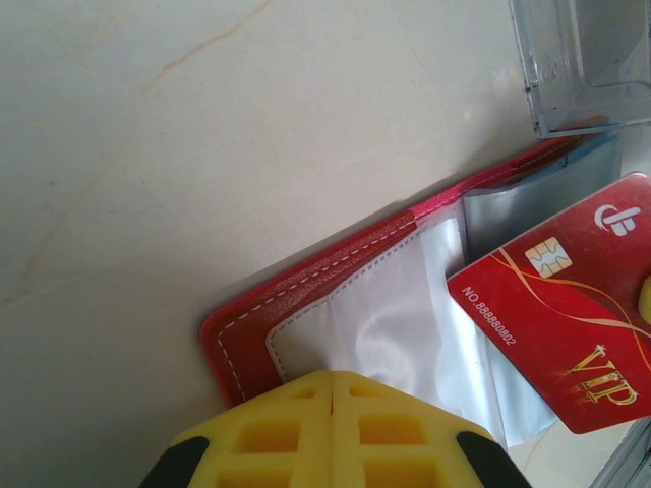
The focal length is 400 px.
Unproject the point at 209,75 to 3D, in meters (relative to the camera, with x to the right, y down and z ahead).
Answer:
(-0.021, -0.030, 0.070)

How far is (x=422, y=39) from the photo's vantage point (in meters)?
0.097

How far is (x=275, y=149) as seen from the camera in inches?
3.15

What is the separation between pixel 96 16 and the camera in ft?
0.195

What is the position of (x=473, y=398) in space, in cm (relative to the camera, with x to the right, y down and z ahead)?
(4.9, 5.1, 13.2)

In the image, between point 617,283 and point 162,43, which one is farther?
point 617,283

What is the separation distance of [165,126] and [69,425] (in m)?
0.053

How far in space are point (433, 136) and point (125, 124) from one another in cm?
7.4

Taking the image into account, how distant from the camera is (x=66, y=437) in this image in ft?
0.221

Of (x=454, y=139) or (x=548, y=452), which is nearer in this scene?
(x=454, y=139)

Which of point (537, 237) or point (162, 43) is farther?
point (537, 237)

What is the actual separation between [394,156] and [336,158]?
1.8 centimetres

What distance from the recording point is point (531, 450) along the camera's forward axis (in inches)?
6.99

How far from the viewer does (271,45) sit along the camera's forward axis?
76 mm

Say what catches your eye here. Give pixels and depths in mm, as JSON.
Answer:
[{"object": "red folding card holder", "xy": [305, 280], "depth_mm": 89}, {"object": "pale marbled table", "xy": [203, 153], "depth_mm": 72}, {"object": "glossy red VIP credit card", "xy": [570, 325], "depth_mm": 112}]

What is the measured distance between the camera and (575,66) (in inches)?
5.46

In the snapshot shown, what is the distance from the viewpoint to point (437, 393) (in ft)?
0.398
